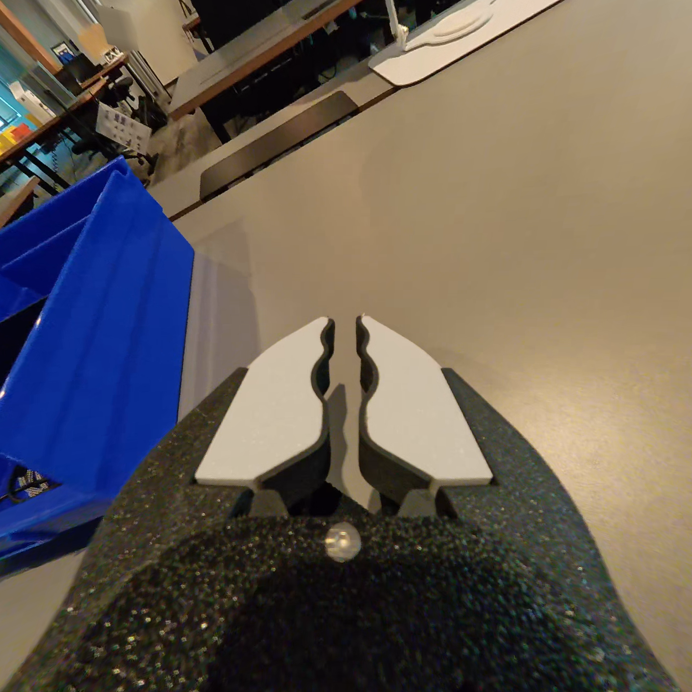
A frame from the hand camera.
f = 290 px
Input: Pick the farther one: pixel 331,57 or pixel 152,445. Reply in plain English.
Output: Looking at pixel 331,57 and pixel 152,445, the one further back is pixel 331,57.
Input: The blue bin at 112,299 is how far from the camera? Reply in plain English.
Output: Relative to the camera, the blue bin at 112,299 sits at a depth of 199 mm.
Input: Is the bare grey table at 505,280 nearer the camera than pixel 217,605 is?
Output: no
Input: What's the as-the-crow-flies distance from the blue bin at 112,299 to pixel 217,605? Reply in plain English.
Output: In the real scene, the blue bin at 112,299 and pixel 217,605 are separated by 222 mm, point to point.
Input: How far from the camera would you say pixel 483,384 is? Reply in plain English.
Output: From where the picture was taken, pixel 483,384 is about 155 mm away.
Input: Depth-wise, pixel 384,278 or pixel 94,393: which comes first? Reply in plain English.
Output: Of pixel 94,393 and pixel 384,278, the one nearer the lens is pixel 94,393.
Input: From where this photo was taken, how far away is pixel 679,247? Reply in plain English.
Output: In this image, the depth of pixel 679,247 is roughly 153 mm.
